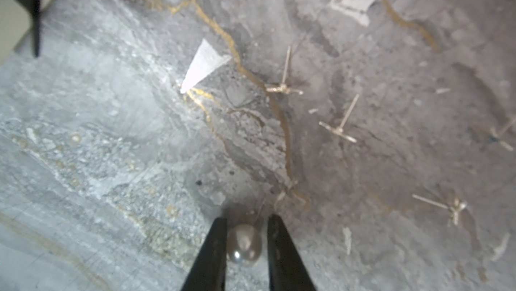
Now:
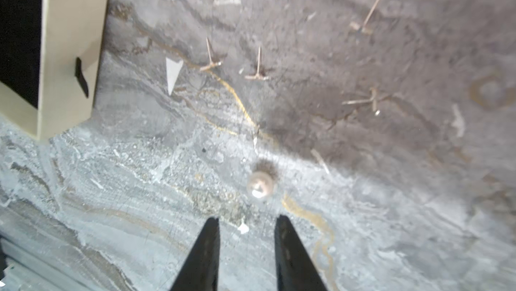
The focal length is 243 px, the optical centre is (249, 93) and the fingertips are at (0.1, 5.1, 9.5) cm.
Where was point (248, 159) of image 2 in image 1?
[258, 213]
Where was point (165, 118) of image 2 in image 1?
[154, 121]
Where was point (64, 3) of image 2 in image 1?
out of view
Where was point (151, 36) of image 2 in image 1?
out of view
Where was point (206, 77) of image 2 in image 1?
[255, 96]
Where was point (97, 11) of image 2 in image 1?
out of view
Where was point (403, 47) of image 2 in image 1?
[506, 168]
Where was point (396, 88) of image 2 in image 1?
[471, 202]
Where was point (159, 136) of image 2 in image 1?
[130, 140]
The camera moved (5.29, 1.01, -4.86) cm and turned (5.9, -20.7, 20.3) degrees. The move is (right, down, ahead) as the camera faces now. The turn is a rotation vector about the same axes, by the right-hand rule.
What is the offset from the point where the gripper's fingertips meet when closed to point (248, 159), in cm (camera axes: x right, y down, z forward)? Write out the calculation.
In image 1: (258, 213)
Lens distortion: small
Corrected for the turn = (258, 213) rotated by (-5.9, 20.7, -20.3) degrees = (409, 233)
Disparity in x = 409 − 248 = 161 px
Pixels from centre = 409 − 249 = 160 px
Depth = (focal length × move right − pixels from centre × move ahead) ÷ disparity = (243 × 5.29 − 160 × (-4.86)) ÷ 161 = (1285.47 − (-777.6)) ÷ 161 = 2063.07 ÷ 161 = 12.8 cm
Right of the camera ≈ -0.1 cm
Down from the camera ≈ 3.3 cm
From the fingertips = (right, down, depth) − fingertips = (-0.1, 3.3, 12.8) − (0.1, 5.1, 9.5) = (-0.2, -1.8, 3.3) cm
Between the fingers? no
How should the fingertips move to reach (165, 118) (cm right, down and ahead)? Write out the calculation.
In image 1: (154, 121)
Lens distortion: small
Corrected for the turn = (154, 121) rotated by (-5.9, 20.7, -20.3) degrees = (263, 159)
Disparity in x = 263 − 165 = 98 px
Pixels from centre = 263 − 249 = 14 px
Depth = (focal length × move right − pixels from centre × move ahead) ÷ disparity = (243 × 5.29 − 14 × (-4.86)) ÷ 98 = (1285.47 − (-68.04)) ÷ 98 = 1353.51 ÷ 98 = 13.8 cm
Right of the camera = (x − centre x) × depth ÷ focal length = (165 − 249) × 13.8 ÷ 243 = -4.8 cm
Down from the camera = (y − centre y) × depth ÷ focal length = (118 − 93) × 13.8 ÷ 243 = 1.4 cm
From the fingertips = (right, down, depth) − fingertips = (-4.8, 1.4, 13.8) − (0.1, 5.1, 9.5) = (-4.9, -3.7, 4.3) cm
Between the fingers? no
